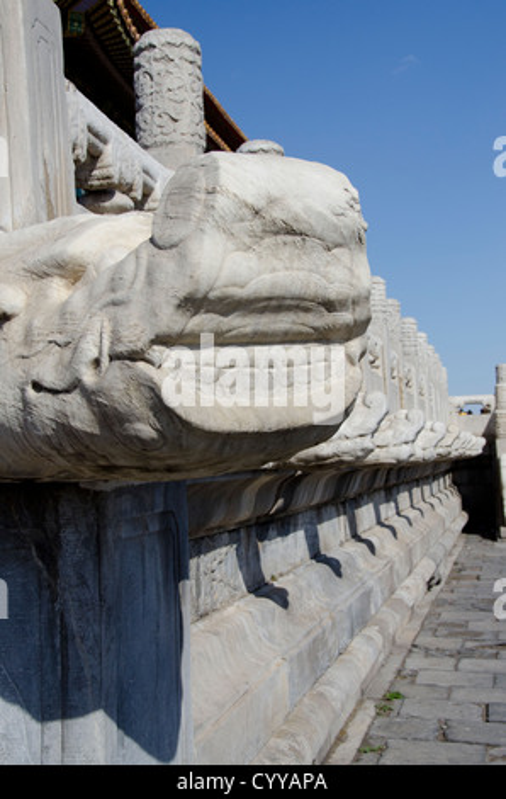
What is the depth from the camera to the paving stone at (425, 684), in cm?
472.7
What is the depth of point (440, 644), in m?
5.863
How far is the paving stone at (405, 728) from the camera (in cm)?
407.8
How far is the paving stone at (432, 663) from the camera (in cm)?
534.0
